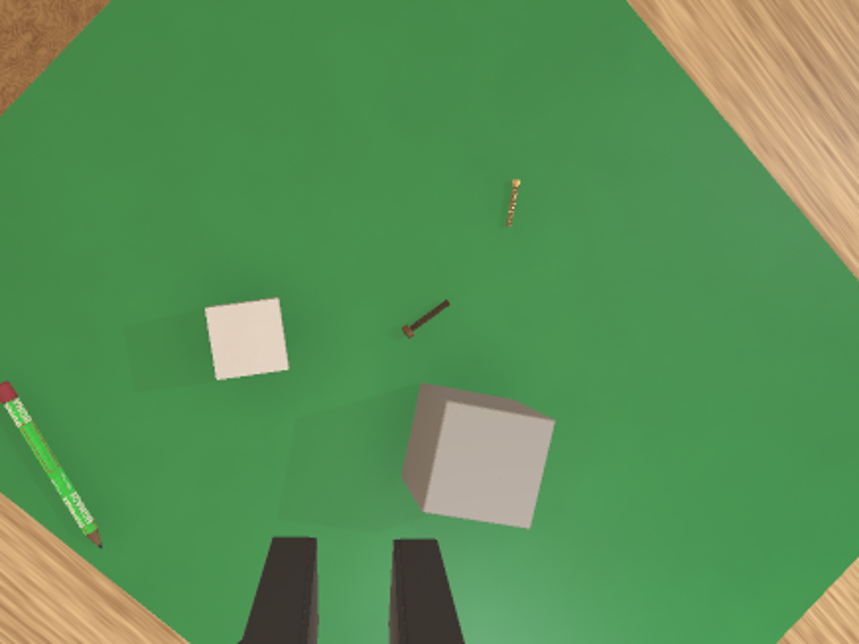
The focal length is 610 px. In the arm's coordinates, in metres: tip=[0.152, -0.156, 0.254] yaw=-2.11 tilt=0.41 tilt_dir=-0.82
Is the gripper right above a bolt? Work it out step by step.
Bolt: pixel (426, 318)
Where the gripper would land: (309, 391)
Error right in the picture ≈ 0.063 m
Error up in the picture ≈ 0.041 m
Picture right, in the arm's axes = (cos(yaw), sin(yaw)) = (cos(-2.11), sin(-2.11)) = (-0.513, -0.858)
Picture up, in the arm's axes = (-sin(yaw), cos(yaw)) = (0.858, -0.513)
Move = error right × picture right + error up × picture up = 0.063 × (-0.513, -0.858) + 0.041 × (0.858, -0.513) = (0.003, -0.075) m
Goal = tip + move = (0.152, -0.156) + (0.003, -0.075) = (0.155, -0.231) m
Distance to move = √(0.003² + (-0.075)²) = 0.075 m
Lined up (within 0.02 m)? 0.075 ≥ 0.02, so no
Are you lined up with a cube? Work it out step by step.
Cube: pixel (247, 337)
Where the gripper would land: (309, 391)
Error right in the picture ≈ -0.031 m
Error up in the picture ≈ 0.033 m
Picture right, in the arm's axes = (cos(yaw), sin(yaw)) = (cos(-2.11), sin(-2.11)) = (-0.513, -0.858)
Picture up, in the arm's axes = (-sin(yaw), cos(yaw)) = (0.858, -0.513)
Move = error right × picture right + error up × picture up = -0.031 × (-0.513, -0.858) + 0.033 × (0.858, -0.513) = (0.044, 0.010) m
Goal = tip + move = (0.152, -0.156) + (0.044, 0.010) = (0.196, -0.146) m
Distance to move = √(0.044² + 0.010²) = 0.045 m
Lined up (within 0.02 m)? 0.045 ≥ 0.02, so no
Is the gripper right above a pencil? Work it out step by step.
Pencil: pixel (48, 461)
Where the gripper would land: (309, 391)
Error right in the picture ≈ -0.134 m
Error up in the picture ≈ -0.035 m
Picture right, in the arm's axes = (cos(yaw), sin(yaw)) = (cos(-2.11), sin(-2.11)) = (-0.513, -0.858)
Picture up, in the arm's axes = (-sin(yaw), cos(yaw)) = (0.858, -0.513)
Move = error right × picture right + error up × picture up = -0.134 × (-0.513, -0.858) + (-0.035) × (0.858, -0.513) = (0.039, 0.133) m
Goal = tip + move = (0.152, -0.156) + (0.039, 0.133) = (0.191, -0.023) m
Distance to move = √(0.039² + 0.133²) = 0.139 m
Lined up (within 0.02 m)? 0.139 ≥ 0.02, so no
